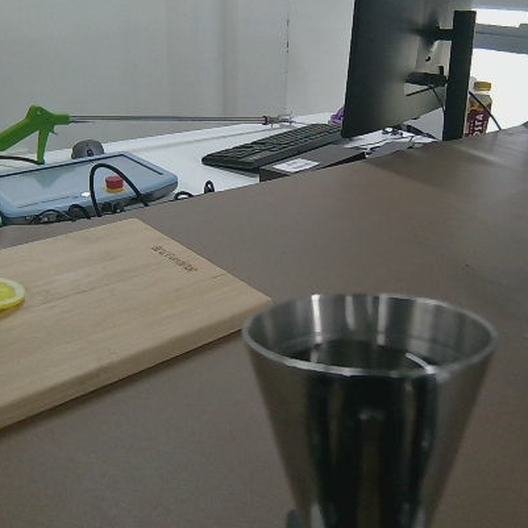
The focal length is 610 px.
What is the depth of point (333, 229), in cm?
71.6
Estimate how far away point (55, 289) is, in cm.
51.7
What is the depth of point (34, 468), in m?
0.351
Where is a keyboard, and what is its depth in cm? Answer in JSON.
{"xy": [285, 145], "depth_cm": 137.5}
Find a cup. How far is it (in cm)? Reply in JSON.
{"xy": [369, 379], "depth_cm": 10.0}
